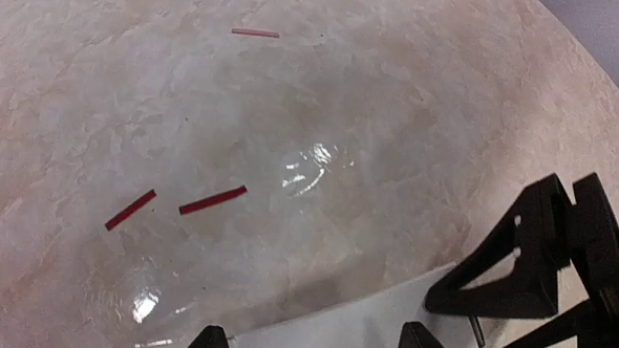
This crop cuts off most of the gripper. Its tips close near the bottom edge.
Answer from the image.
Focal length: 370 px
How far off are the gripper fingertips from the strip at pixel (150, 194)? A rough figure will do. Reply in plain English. Distance from the fingertips to the strip at pixel (150, 194): 14 cm.
